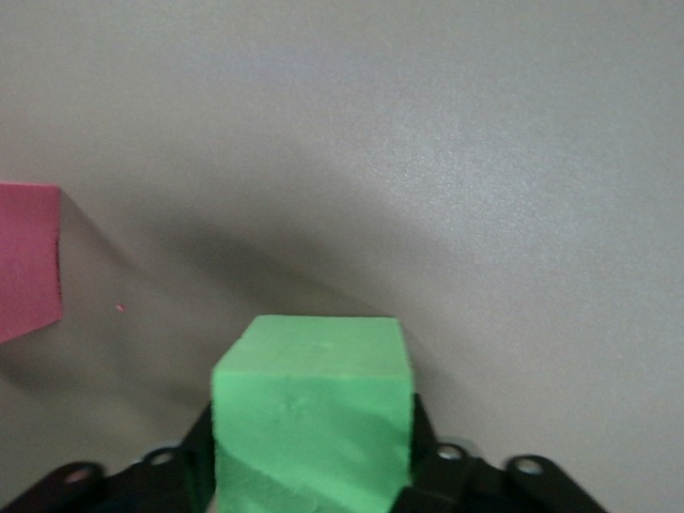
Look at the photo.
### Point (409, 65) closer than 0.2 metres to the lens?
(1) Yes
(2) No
1

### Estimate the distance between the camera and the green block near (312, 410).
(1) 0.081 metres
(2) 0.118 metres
2

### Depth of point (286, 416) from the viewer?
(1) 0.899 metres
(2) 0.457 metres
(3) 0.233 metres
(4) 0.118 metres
4

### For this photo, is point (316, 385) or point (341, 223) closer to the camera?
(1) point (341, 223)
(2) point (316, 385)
2

